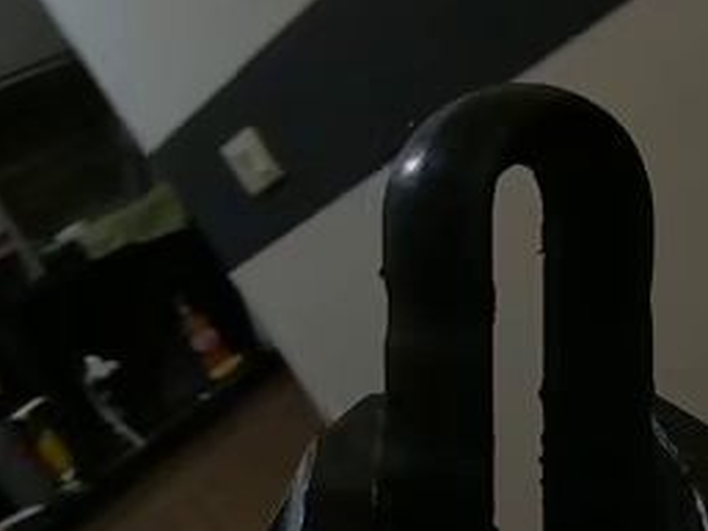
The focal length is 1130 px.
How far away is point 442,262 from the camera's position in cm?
8.3

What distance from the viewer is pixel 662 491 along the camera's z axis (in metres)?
0.08

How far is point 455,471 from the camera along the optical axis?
0.08 m

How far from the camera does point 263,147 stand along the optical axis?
143.5 centimetres

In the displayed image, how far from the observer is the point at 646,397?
0.09 meters

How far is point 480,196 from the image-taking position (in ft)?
0.27

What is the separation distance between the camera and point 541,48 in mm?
1099

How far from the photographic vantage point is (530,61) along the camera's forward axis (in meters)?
1.11

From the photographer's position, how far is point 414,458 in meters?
0.08
